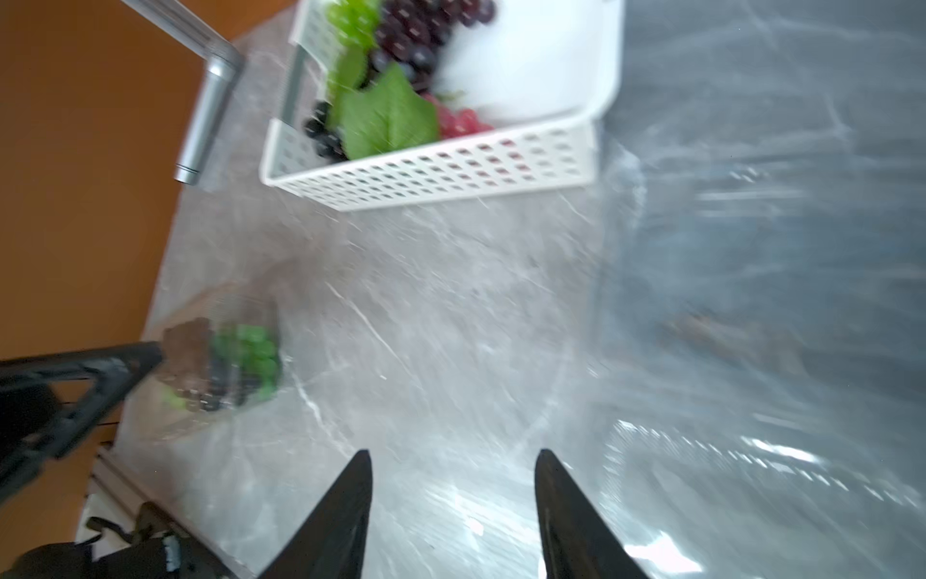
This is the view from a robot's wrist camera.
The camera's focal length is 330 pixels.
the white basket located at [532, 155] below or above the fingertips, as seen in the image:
above
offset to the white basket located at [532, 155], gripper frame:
0.048 m to the right / 0.063 m up / 0.155 m forward
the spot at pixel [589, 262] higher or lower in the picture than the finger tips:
higher
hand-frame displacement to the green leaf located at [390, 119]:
0.050 m to the left / 0.081 m up / 0.215 m forward
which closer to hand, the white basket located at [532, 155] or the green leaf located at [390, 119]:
the white basket
